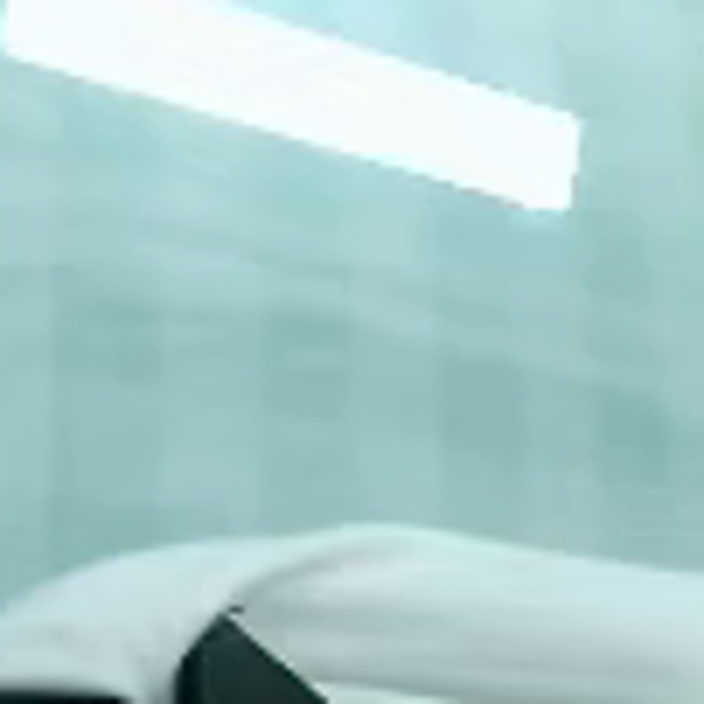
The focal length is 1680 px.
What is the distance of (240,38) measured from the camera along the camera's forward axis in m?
0.622

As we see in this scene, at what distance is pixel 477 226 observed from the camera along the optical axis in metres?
0.657

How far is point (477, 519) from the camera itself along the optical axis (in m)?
0.601

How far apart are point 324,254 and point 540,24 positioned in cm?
17.9

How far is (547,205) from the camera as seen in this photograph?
2.242ft

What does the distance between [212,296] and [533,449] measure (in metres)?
0.140

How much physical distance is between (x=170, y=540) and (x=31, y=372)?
2.70 inches

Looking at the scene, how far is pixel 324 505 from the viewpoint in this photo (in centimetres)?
56.4

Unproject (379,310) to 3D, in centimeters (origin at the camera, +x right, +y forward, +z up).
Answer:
(1.0, 61.2, 1.5)

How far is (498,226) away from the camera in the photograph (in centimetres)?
66.4

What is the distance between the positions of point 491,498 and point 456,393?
40 mm

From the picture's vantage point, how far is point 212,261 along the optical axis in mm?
576

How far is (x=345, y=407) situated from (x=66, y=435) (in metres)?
0.110

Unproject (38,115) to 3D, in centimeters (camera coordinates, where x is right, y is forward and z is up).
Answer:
(-10.5, 55.7, 8.0)

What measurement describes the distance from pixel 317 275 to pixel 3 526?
16.3 centimetres

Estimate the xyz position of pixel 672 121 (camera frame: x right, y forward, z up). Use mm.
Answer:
(138, 750, 100)

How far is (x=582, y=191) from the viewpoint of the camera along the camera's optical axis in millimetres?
699

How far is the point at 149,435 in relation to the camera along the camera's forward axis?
0.534 m
